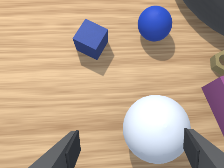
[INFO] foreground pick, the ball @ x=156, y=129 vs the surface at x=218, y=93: the ball @ x=156, y=129
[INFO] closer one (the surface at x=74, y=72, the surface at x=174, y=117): the surface at x=174, y=117
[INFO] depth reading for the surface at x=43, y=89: 9.4 inches
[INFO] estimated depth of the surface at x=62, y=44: 10.0 inches
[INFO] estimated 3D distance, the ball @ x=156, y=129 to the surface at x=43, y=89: 5.7 inches
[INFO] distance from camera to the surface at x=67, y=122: 9.0 inches
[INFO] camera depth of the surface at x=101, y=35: 8.9 inches
